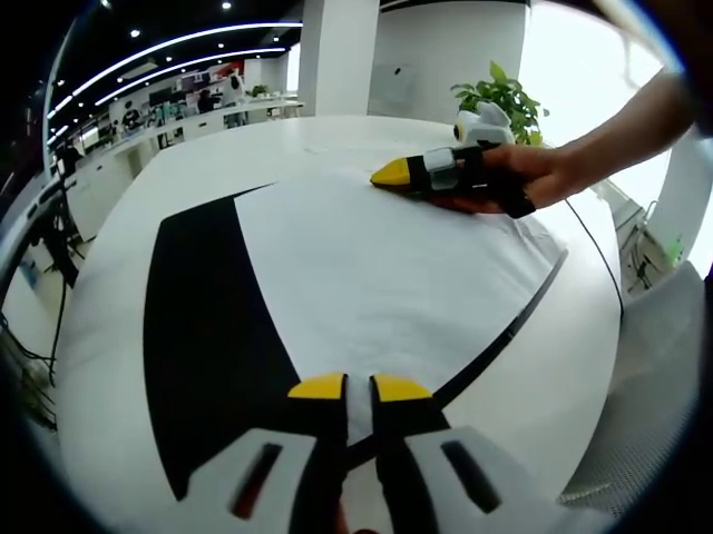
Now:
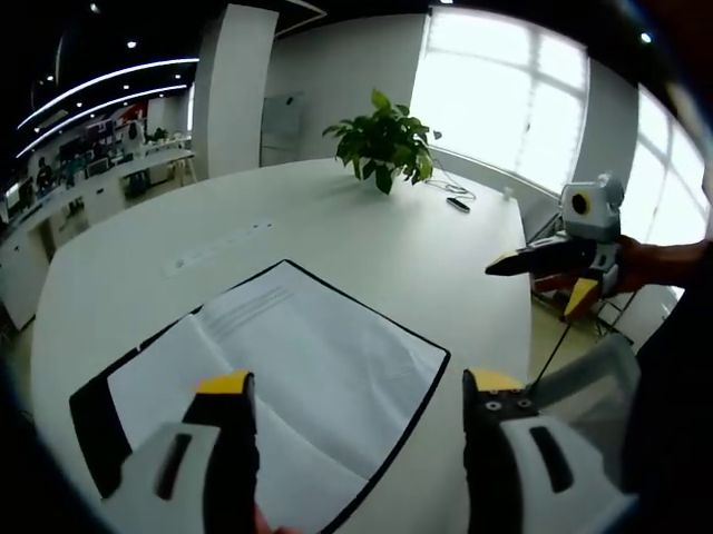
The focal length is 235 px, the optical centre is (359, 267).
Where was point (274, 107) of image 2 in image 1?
[381, 75]
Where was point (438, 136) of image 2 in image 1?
[546, 113]
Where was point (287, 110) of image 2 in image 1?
[395, 80]
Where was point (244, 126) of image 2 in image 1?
[353, 87]
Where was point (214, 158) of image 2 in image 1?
[321, 112]
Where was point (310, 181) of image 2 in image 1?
[432, 131]
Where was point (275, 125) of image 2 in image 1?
[383, 91]
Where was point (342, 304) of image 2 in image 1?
hidden
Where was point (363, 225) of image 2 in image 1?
hidden
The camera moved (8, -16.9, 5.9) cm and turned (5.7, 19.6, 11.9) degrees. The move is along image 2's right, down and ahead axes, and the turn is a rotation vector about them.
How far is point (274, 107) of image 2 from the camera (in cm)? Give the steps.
In image 1: (381, 75)
Lens distortion: too large to triangulate
Depth by eye: about 262.9 cm
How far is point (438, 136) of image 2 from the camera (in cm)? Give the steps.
In image 1: (546, 113)
Lens distortion: too large to triangulate
Depth by eye: about 74.6 cm
